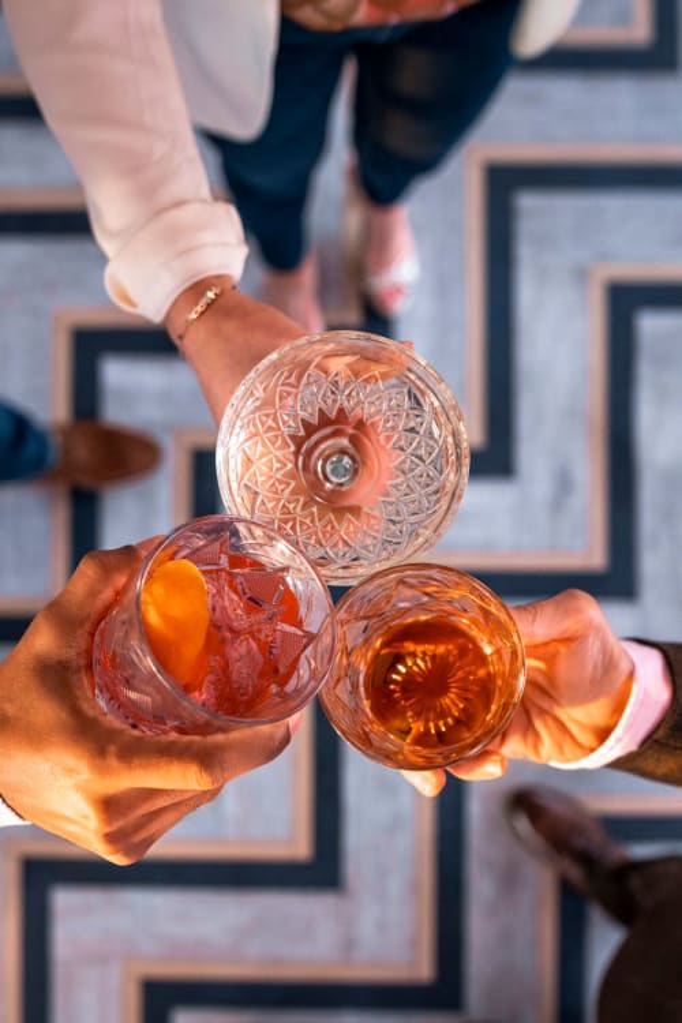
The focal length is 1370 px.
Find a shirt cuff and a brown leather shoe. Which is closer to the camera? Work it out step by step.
Shirt cuff: pixel (176, 257), depth ≈ 95.4 cm
Brown leather shoe: pixel (572, 846), depth ≈ 153.2 cm
Compare the depths: 95.4 < 153.2
Closer: shirt cuff
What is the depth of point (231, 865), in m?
1.646
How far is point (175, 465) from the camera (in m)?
1.653
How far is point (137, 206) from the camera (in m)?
0.943
